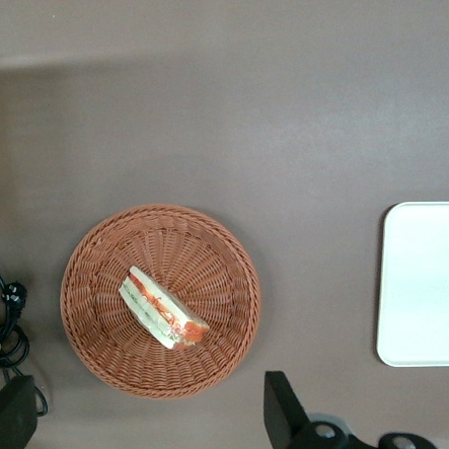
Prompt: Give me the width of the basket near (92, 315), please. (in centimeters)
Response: The basket near (92, 315) is approximately 29.1 centimeters in width.

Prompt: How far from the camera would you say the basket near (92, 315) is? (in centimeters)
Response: The basket near (92, 315) sits 61.3 centimeters from the camera.

